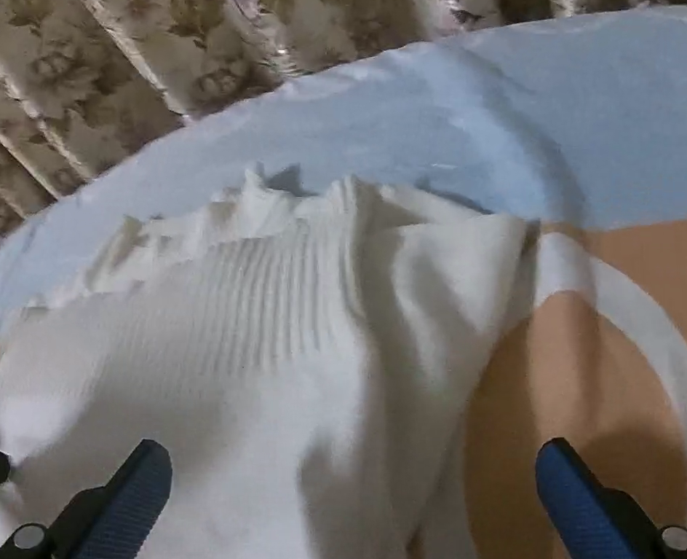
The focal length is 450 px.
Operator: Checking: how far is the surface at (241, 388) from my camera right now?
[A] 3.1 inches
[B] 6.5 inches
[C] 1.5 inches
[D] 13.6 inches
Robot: [B]
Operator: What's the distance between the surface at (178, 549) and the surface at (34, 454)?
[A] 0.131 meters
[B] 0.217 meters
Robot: [A]
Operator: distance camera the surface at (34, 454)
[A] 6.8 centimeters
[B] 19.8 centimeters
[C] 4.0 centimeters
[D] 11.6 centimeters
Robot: [B]
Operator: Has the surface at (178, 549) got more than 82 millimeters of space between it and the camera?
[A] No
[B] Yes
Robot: [B]
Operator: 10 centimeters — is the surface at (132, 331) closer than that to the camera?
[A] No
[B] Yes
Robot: [A]
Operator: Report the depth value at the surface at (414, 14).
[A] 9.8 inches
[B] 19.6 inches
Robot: [B]
